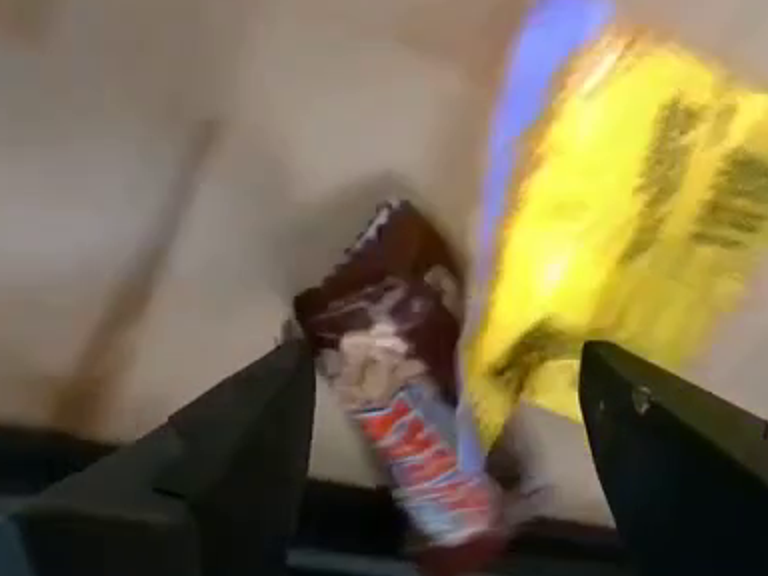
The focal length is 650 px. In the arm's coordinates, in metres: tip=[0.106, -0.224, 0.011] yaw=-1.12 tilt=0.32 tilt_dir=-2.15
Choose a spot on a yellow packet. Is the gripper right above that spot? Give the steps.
Yellow packet: at (645, 215)
Where the gripper would land: (446, 345)
Gap right in the image ≈ 0.031 m
Gap up in the image ≈ 0.025 m
Image right, in the arm's axes = (cos(yaw), sin(yaw)) = (cos(-1.12), sin(-1.12)) = (0.436, -0.900)
Image up, in the arm's axes = (-sin(yaw), cos(yaw)) = (0.900, 0.436)
Move = gap right × image right + gap up × image up = 0.031 × (0.436, -0.900) + 0.025 × (0.900, 0.436) = (0.036, -0.017) m
New position = tip + move = (0.106, -0.224) + (0.036, -0.017) = (0.142, -0.241) m
Length of the move = √(0.036² + (-0.017)²) = 0.040 m
Lined up (within 0.02 m)? 0.040 ≥ 0.02, so no
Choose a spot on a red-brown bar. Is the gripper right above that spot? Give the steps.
Red-brown bar: at (403, 395)
Where the gripper would land: (446, 345)
Gap right in the image ≈ -0.007 m
Gap up in the image ≈ -0.011 m
Image right, in the arm's axes = (cos(yaw), sin(yaw)) = (cos(-1.12), sin(-1.12)) = (0.436, -0.900)
Image up, in the arm's axes = (-sin(yaw), cos(yaw)) = (0.900, 0.436)
Move = gap right × image right + gap up × image up = -0.007 × (0.436, -0.900) + (-0.011) × (0.900, 0.436) = (-0.013, 0.002) m
New position = tip + move = (0.106, -0.224) + (-0.013, 0.002) = (0.093, -0.222) m
Length of the move = √((-0.013)² + 0.002²) = 0.013 m
Lined up (within 0.02 m)? 0.013 < 0.02, so yes
